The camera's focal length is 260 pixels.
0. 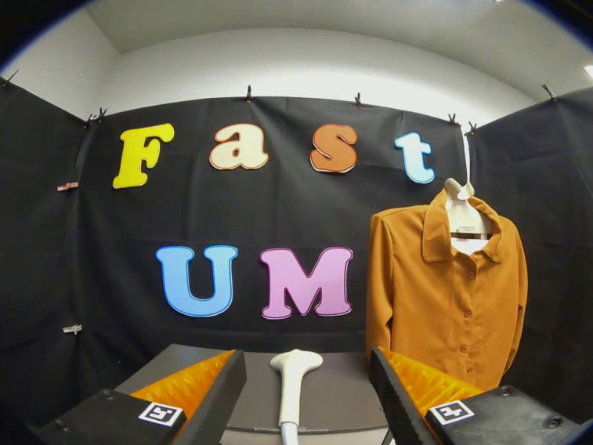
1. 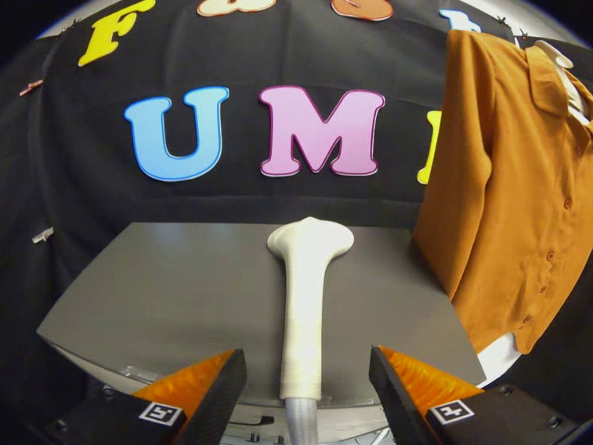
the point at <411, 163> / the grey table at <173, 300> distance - 84.0 centimeters.
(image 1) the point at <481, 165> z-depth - 21.9 centimeters.
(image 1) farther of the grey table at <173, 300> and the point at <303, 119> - The point at <303, 119>.
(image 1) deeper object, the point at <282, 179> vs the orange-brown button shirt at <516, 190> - The point at <282, 179>.
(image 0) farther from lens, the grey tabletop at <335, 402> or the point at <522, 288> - The point at <522, 288>.
